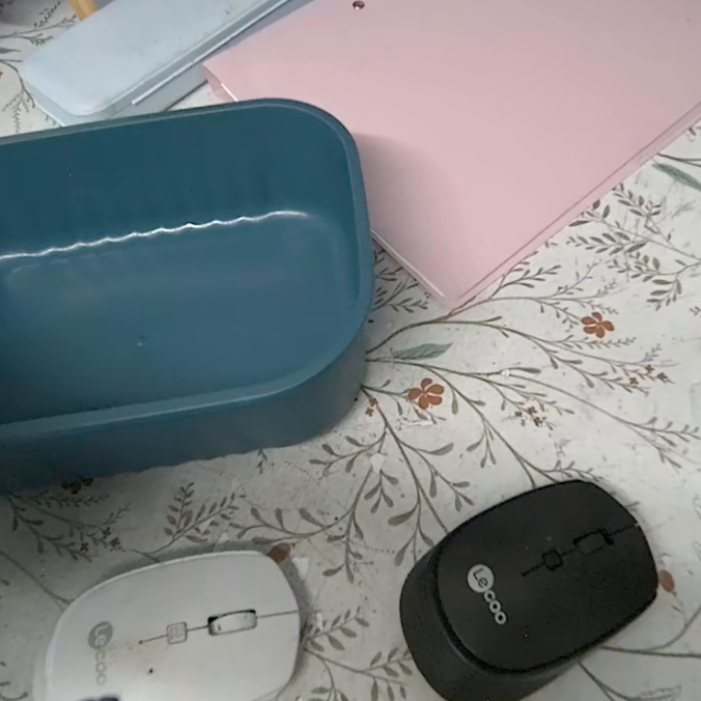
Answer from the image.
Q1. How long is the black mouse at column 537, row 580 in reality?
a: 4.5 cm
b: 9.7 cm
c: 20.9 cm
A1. b: 9.7 cm

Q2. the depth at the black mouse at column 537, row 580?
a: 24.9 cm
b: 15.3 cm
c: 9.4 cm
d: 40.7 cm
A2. a: 24.9 cm

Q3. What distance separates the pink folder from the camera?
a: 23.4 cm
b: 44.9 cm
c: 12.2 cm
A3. b: 44.9 cm

